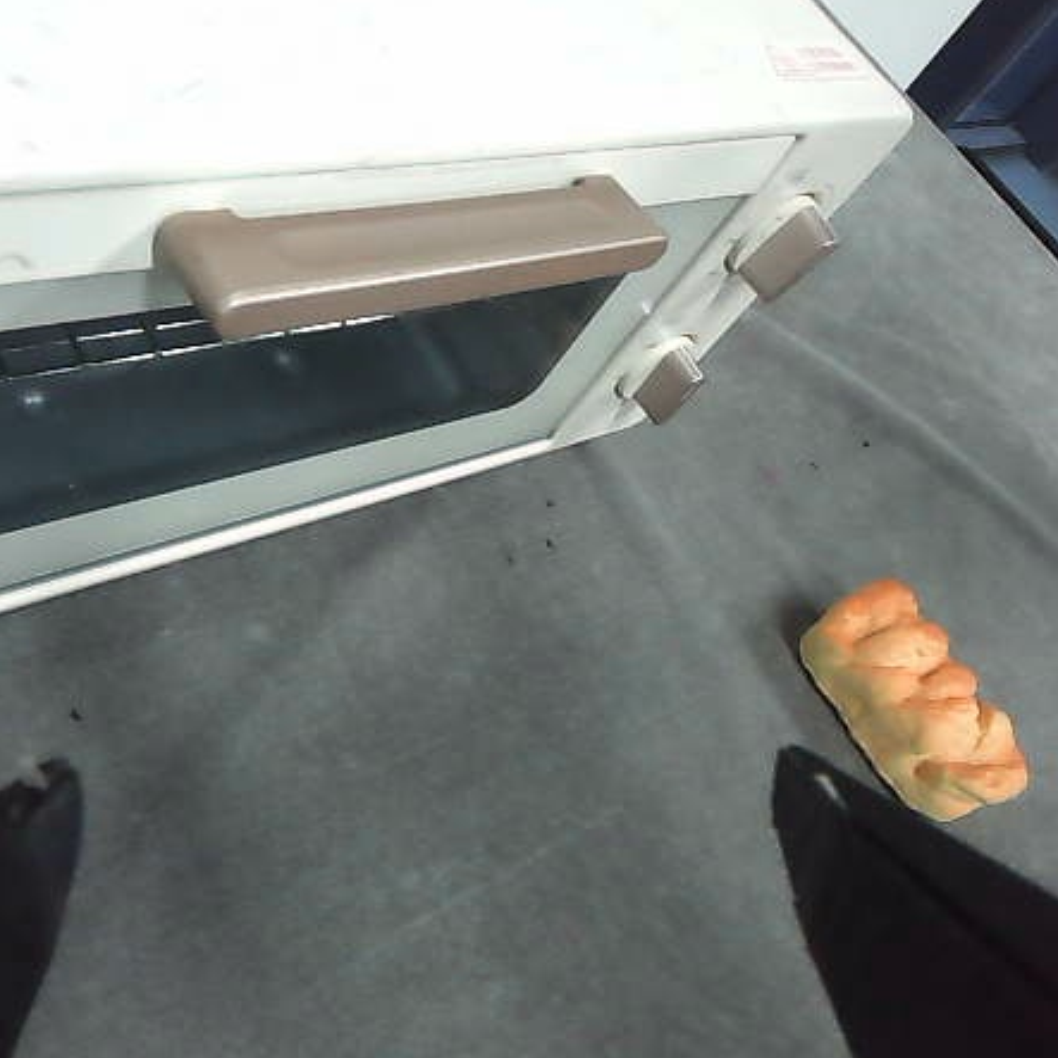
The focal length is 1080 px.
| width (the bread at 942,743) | 6 cm |
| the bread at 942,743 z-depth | 45 cm |
